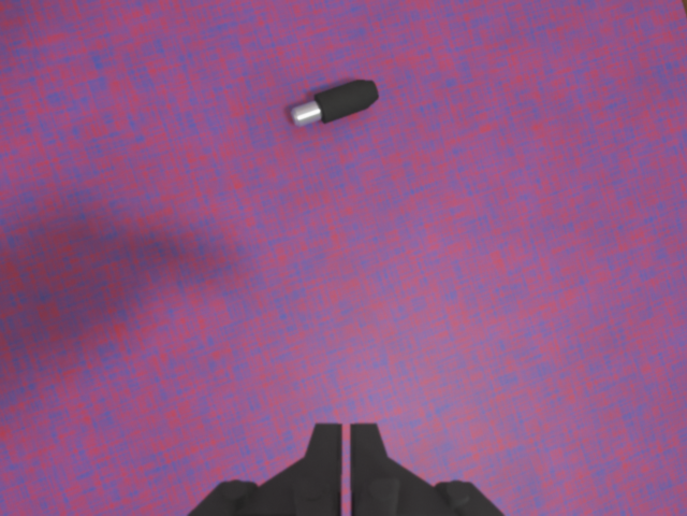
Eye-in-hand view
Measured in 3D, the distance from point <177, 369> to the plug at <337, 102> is 15.2 centimeters.
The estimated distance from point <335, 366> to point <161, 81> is 16.6 centimeters.
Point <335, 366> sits 31.1 centimeters from the camera.
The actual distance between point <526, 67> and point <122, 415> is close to 27.6 centimeters.
